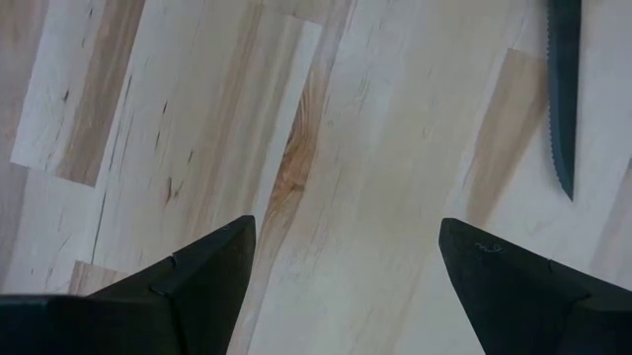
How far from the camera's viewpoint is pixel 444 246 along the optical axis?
0.103 metres

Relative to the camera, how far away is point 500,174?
0.170 metres

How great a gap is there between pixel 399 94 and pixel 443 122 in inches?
1.10

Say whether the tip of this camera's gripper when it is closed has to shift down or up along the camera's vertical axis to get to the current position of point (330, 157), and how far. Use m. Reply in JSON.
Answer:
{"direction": "up", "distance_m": 0.031}

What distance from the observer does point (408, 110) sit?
0.166 meters

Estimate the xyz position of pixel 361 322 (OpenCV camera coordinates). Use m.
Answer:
(0.024, 0.079, 0.175)

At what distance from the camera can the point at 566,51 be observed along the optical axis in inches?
6.41

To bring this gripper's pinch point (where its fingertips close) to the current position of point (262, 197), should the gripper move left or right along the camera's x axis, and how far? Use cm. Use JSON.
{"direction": "left", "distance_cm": 4.0}

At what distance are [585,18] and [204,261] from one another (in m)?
0.215

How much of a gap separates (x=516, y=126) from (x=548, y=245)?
6.8 centimetres

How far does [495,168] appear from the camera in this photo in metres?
0.170

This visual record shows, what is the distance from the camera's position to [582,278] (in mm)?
65

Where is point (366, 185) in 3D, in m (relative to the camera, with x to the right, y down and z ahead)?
(0.025, 0.003, 0.169)

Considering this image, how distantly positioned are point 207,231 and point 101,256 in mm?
58

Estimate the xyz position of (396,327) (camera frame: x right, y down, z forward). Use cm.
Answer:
(4.3, 8.2, 17.6)

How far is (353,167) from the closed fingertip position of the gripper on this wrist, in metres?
0.064

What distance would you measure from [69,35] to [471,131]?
0.690ft

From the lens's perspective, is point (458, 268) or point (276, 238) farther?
point (276, 238)

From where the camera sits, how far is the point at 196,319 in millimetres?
67

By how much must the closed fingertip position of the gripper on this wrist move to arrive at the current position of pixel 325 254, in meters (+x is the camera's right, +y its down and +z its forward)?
(-0.007, 0.021, 0.062)

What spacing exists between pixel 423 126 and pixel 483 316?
4.19 inches

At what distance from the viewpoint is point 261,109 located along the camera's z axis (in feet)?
0.537

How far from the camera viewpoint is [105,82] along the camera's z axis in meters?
0.160

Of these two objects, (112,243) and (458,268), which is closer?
(458,268)
